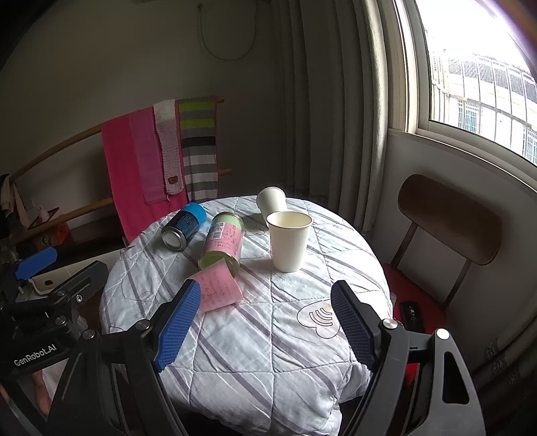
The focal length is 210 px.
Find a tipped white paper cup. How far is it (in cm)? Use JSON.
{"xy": [270, 201], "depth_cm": 45.9}
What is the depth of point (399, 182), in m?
0.722
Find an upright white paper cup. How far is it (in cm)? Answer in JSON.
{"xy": [289, 244], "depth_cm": 31.4}
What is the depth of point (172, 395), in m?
0.171
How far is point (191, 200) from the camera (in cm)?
119.8
